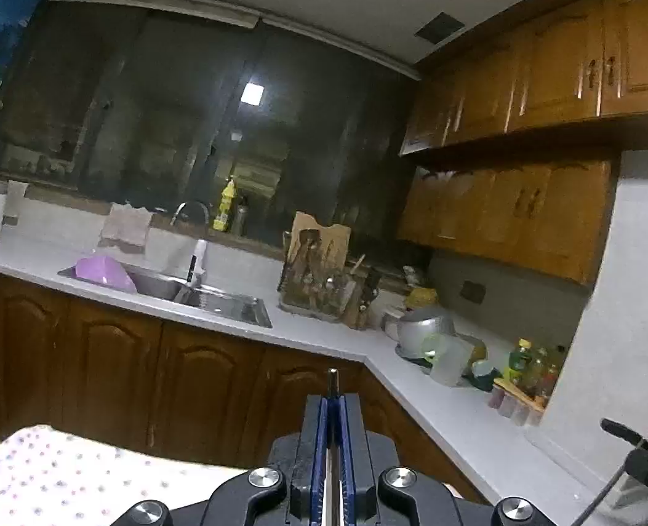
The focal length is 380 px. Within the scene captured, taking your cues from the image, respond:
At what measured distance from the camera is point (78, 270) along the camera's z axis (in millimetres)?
1204

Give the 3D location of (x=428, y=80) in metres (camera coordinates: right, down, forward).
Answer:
(0.549, -0.995, 1.825)

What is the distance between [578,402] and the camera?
77.4cm

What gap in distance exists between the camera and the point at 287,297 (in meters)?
1.65

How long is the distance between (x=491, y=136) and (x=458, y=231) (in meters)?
0.41

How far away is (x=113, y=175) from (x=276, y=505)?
6.556 ft

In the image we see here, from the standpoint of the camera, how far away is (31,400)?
1.03 meters

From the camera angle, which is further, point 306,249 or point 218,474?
point 306,249

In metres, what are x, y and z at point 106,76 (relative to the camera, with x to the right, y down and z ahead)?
(-1.147, -1.035, 1.618)

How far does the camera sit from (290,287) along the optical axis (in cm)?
162.5

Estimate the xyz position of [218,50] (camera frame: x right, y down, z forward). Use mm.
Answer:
(-556, -1157, 1759)

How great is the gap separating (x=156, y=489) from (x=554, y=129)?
1273 mm

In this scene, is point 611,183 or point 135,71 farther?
point 135,71

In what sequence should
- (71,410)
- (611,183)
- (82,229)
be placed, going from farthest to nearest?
(82,229)
(71,410)
(611,183)

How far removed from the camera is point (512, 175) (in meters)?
1.22

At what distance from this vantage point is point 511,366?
1.20 m

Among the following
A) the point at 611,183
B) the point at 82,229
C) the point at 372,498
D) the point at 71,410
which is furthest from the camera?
the point at 82,229

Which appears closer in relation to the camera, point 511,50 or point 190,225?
point 511,50

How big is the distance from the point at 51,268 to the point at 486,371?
1651mm

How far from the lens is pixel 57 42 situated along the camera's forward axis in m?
1.48

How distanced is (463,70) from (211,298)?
1500mm

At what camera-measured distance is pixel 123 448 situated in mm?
1150

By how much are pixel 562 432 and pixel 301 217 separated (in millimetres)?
1328
